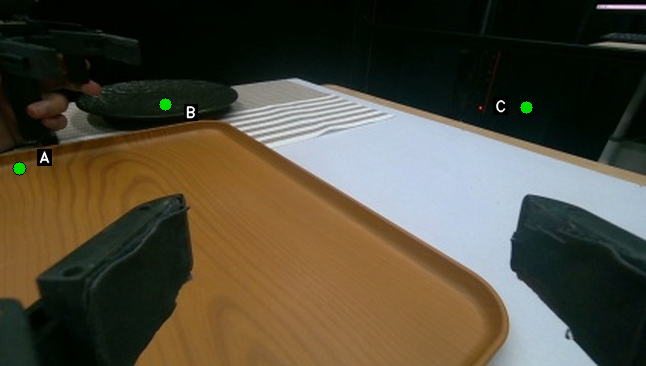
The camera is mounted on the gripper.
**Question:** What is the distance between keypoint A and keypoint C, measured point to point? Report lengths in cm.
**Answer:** 112.0 centimetres.

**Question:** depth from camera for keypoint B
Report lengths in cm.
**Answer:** 47.9 centimetres.

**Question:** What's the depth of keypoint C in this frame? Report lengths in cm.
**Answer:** 96.7 centimetres.

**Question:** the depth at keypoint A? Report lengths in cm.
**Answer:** 29.8 centimetres.

